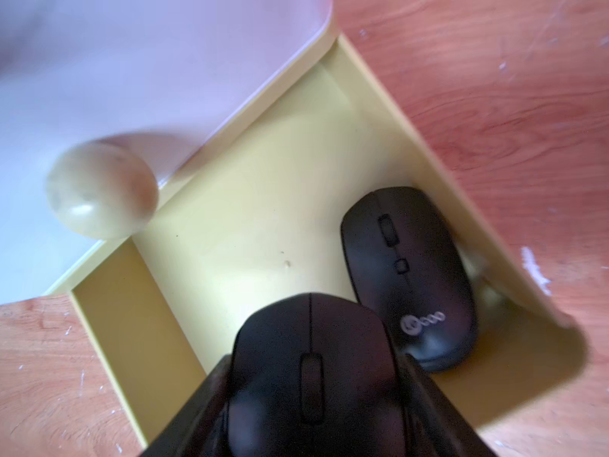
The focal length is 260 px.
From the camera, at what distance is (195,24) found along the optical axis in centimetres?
7.0

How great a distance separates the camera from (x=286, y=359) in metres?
0.074

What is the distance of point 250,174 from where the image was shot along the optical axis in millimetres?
189

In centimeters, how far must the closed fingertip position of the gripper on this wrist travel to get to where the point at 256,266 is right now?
10.3

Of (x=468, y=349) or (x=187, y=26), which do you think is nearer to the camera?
(x=187, y=26)

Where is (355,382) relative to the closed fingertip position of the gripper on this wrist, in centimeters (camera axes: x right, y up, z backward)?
(0.7, 1.0, 2.7)

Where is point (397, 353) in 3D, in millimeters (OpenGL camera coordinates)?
(29, -36, -79)

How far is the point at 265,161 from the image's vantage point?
0.186 metres

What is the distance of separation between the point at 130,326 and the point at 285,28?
7.34 inches

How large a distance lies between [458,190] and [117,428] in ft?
0.998

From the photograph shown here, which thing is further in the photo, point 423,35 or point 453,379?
point 423,35

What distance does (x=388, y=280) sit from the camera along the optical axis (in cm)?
13.1

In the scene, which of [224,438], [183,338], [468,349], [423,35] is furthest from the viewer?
[183,338]

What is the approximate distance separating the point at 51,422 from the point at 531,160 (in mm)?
427

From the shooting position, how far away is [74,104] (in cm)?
7.1

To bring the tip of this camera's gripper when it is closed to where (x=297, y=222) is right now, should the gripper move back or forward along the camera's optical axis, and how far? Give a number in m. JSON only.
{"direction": "forward", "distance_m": 0.083}

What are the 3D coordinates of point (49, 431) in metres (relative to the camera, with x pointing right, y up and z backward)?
(-0.230, -0.172, -0.250)

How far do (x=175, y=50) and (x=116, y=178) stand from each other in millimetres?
39

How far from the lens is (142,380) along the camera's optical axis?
0.163m

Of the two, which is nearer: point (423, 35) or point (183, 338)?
point (423, 35)

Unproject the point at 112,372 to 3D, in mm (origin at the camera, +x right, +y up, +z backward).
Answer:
(-109, -77, -155)

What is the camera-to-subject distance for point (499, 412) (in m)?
0.096

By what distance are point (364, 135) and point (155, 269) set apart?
186 millimetres

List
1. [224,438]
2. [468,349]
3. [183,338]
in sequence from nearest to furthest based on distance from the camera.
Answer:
[224,438], [468,349], [183,338]

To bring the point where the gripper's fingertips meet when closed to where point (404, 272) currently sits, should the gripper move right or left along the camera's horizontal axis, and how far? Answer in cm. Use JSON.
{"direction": "right", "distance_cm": 4.5}

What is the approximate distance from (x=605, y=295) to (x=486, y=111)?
0.115 metres

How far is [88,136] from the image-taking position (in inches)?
3.19
